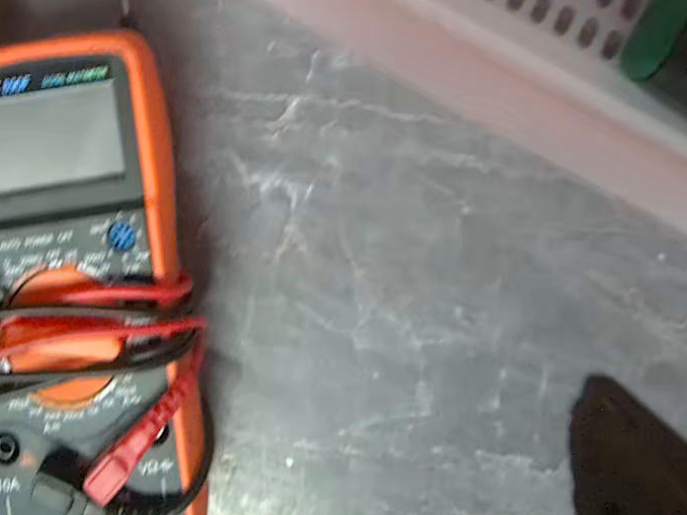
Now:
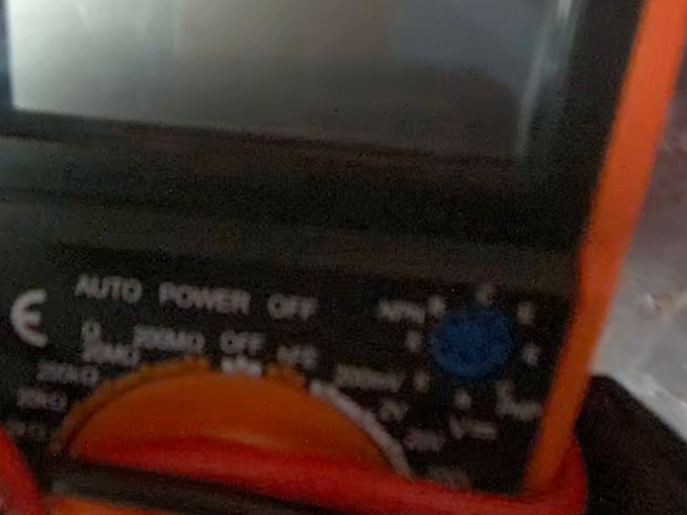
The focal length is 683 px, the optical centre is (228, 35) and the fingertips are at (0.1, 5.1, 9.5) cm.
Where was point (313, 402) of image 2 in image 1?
[80, 272]
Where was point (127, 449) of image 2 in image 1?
[24, 299]
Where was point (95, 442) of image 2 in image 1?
[13, 303]
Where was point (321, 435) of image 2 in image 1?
[85, 282]
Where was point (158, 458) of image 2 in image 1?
[33, 303]
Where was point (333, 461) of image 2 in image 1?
[89, 292]
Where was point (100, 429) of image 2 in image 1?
[14, 298]
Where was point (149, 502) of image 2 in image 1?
[33, 315]
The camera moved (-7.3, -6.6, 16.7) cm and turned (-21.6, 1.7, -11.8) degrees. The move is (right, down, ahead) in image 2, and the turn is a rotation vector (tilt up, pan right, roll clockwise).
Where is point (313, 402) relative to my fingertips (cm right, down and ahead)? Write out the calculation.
Same point in image 1: (80, 272)
Lens distortion: small
Corrected for the turn = (80, 272) rotated by (21.6, -1.7, 11.8) degrees = (48, -27)
Shift in y = -27 - 402 = -429 px
Pixels from centre = -27 - 35 = -62 px
Depth = (focal length * move down - pixels from centre * move ahead) / shift = (683 * (-6.6) - (-62) * 16.7) / (-429) = (-4507.8 - (-1035.4)) / (-429) = -3472.4 / (-429) = 8.1 cm
Right of the camera ~ 1.0 cm
Down from the camera ~ 4.1 cm
From the fingertips = (right, down, depth) - fingertips = (1.0, 4.1, 8.1) - (0.1, 5.1, 9.5) = (0.9, -1.0, -1.4) cm
Between the fingers? maybe
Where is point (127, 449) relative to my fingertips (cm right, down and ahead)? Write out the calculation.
Same point in image 1: (24, 299)
Lens distortion: small
Corrected for the turn = (24, 299) rotated by (21.6, -1.7, 11.8) degrees = (-8, -14)
Shift in y = -14 - 449 = -463 px
Pixels from centre = -14 - 35 = -49 px
Depth = (focal length * move down - pixels from centre * move ahead) / shift = (683 * (-6.6) - (-49) * 16.7) / (-463) = (-4507.8 - (-818.3)) / (-463) = -3689.5 / (-463) = 8.0 cm
Right of the camera ~ -1.2 cm
Down from the camera ~ 4.5 cm
From the fingertips = (right, down, depth) - fingertips = (-1.2, 4.5, 8.0) - (0.1, 5.1, 9.5) = (-1.3, -0.6, -1.5) cm
Between the fingers? maybe
